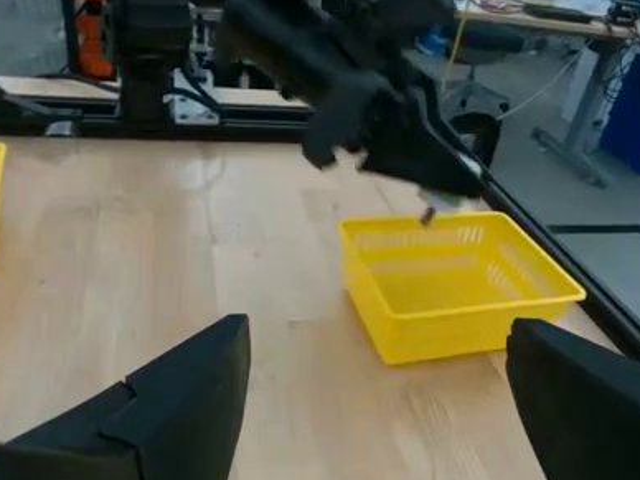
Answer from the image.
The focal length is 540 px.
The distance from the camera to the surface at column 594, row 205 is 2542 millimetres.
The camera is separated from the surface at column 292, row 434 by 307 millimetres.
Looking through the camera, the surface at column 152, row 246 is about 439 millimetres away.
Measured point to point, the surface at column 18, row 400 and the tray at column 456, row 281 are 328 millimetres apart.
